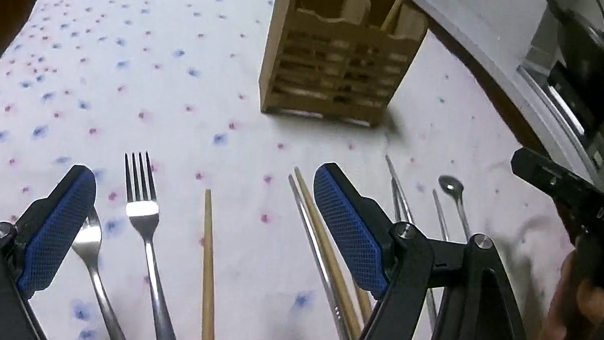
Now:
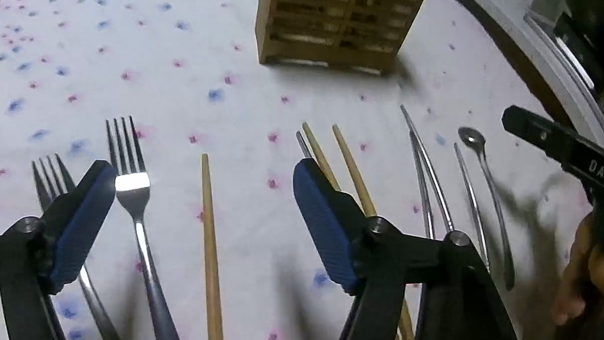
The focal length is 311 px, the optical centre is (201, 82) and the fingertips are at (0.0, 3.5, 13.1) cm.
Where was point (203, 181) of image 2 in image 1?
[206, 212]
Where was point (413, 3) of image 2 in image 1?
[403, 64]
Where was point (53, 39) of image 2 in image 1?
[75, 73]
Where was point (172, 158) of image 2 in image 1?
[180, 191]
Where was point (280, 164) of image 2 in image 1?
[272, 202]
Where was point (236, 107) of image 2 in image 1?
[237, 150]
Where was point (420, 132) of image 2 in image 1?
[402, 180]
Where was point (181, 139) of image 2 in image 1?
[189, 175]
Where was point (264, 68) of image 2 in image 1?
[264, 117]
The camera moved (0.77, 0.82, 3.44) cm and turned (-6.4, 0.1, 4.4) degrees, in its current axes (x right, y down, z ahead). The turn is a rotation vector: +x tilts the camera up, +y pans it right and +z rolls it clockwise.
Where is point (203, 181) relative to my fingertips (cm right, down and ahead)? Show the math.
In image 1: (206, 212)
Lens distortion: too large to triangulate
Depth ≈ 19.3 cm
Right of the camera ≈ 0.1 cm
Down from the camera ≈ 6.3 cm
From the fingertips = (right, down, depth) - fingertips = (0.1, 6.3, 19.3) - (0.0, 3.5, 13.1) = (0.1, 2.8, 6.2) cm
Would the fingertips close on that exact spot? no
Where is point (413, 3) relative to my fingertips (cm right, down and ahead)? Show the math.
In image 1: (403, 64)
Lens distortion: too large to triangulate
Depth ≈ 22.3 cm
Right of the camera ≈ 18.9 cm
Down from the camera ≈ -7.0 cm
From the fingertips = (right, down, depth) - fingertips = (18.9, -7.0, 22.3) - (0.0, 3.5, 13.1) = (18.9, -10.5, 9.2) cm
Would the fingertips close on that exact spot? no
